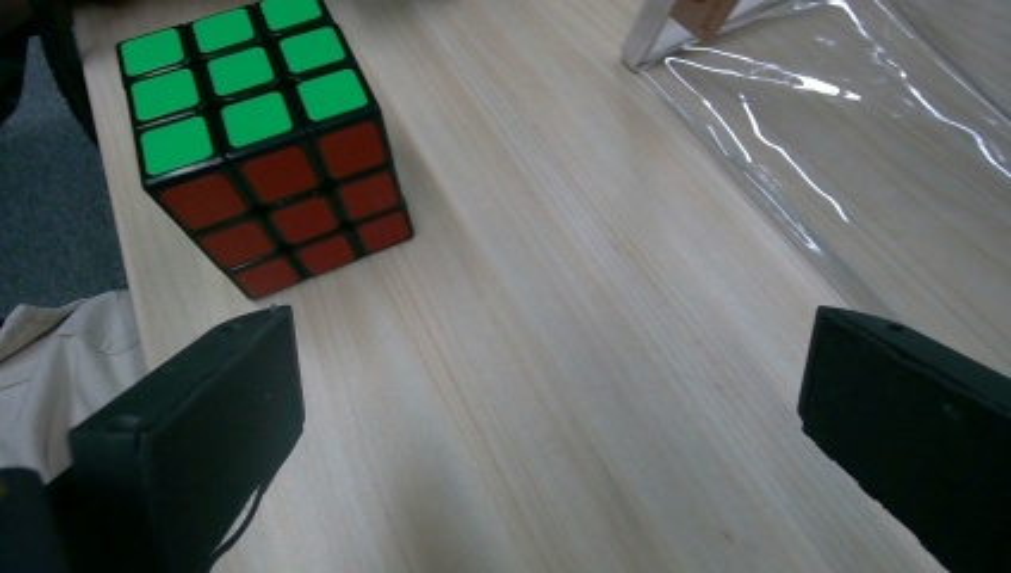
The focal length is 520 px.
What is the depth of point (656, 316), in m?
0.16
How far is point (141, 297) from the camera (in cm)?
16.6
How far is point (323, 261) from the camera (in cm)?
16.1
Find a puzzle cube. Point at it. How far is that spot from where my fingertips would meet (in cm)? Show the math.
Where the fingertips would meet: at (545, 316), depth ≈ 11.2 cm
Puzzle cube: at (268, 173), depth ≈ 12.5 cm
Ahead = object depth - fingertip depth = 12.5 - 11.2 = 1.3 cm
Right of the fingertips ≈ -6.6 cm
Down from the fingertips ≈ -3.4 cm
Distance = √(ahead² + right² + down²) = √(1.3² + (-6.6)² + (-3.4)²) = 7.5 cm
